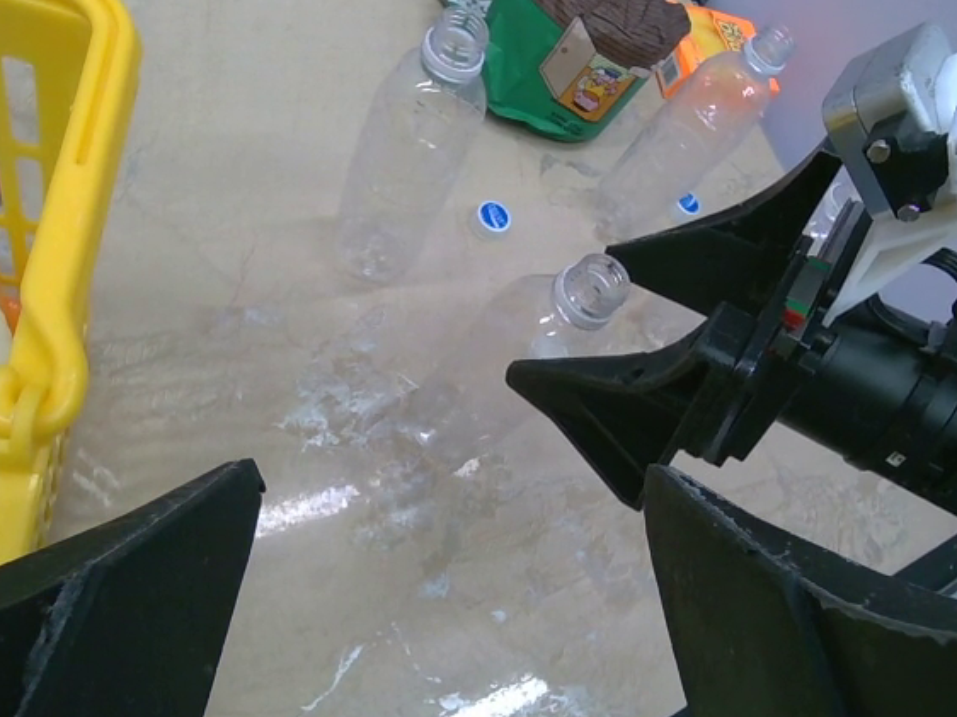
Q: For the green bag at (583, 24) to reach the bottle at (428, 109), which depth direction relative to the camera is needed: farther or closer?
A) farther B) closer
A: B) closer
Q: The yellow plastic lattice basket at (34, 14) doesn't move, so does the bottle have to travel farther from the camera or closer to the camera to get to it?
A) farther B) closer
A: B) closer
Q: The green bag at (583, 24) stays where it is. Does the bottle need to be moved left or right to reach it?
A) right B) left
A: A) right
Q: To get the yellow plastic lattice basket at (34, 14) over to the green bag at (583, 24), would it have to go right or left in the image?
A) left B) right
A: B) right
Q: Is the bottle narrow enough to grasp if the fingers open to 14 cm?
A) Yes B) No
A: A) Yes
